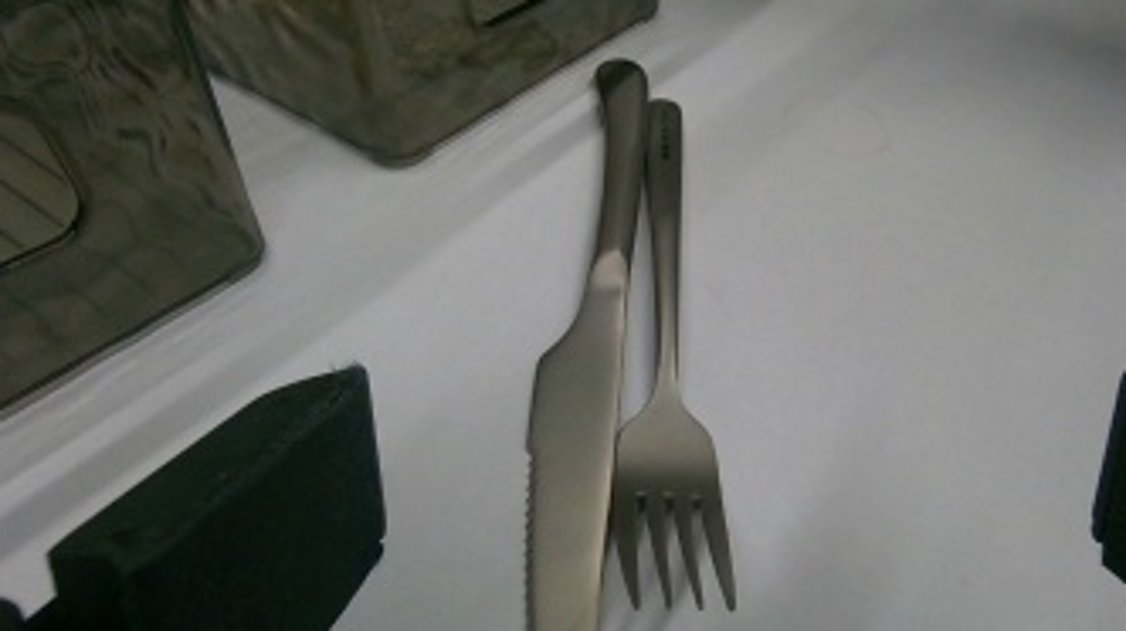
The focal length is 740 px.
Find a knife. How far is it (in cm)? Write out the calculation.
Pixel: (578, 371)
Edges: (535, 401), (616, 409)
Size in pixels = √((616 - 535)² + (409 - 401)²) = 81 px
Physical size ≈ 1.9 cm
Depth = focal length · physical size / size in pixels = 740 · 1.9 / 81 = 17.4 cm
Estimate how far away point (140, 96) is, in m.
0.15
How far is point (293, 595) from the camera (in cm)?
7.2
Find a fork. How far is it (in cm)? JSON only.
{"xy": [663, 476], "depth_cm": 16.4}
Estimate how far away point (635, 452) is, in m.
0.17
